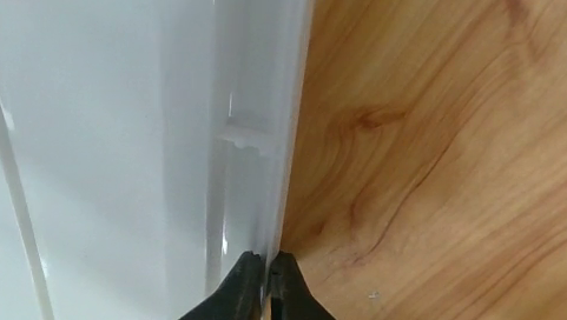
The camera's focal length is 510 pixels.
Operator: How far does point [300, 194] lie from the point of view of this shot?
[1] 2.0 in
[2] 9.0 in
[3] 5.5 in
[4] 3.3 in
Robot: 3
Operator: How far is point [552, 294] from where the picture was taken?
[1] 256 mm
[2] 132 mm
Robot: 2
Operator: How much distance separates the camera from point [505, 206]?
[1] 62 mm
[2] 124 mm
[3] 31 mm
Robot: 2
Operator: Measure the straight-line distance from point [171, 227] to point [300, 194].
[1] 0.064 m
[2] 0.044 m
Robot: 2
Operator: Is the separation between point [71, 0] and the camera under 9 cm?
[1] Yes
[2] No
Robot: 2
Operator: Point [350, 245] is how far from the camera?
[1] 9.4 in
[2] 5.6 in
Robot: 2
